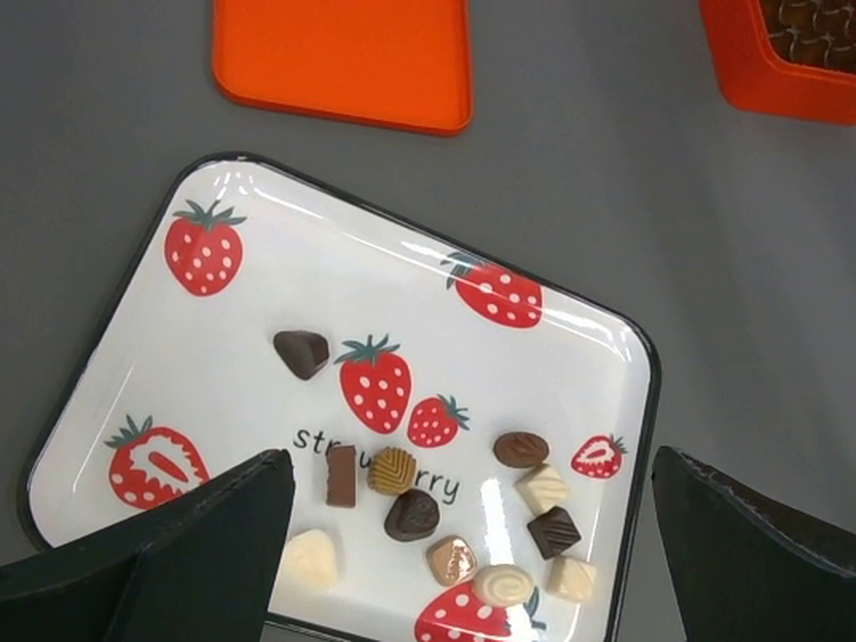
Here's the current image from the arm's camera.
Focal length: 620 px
Estimate the white strawberry-print tray's real width, not how big it looks in the image. Report lengths in inches. 13.9 inches.
Looking at this photo, what's the depth of the orange box (inches)? 21.3 inches.
The lid — depth (inches)? 17.9 inches.
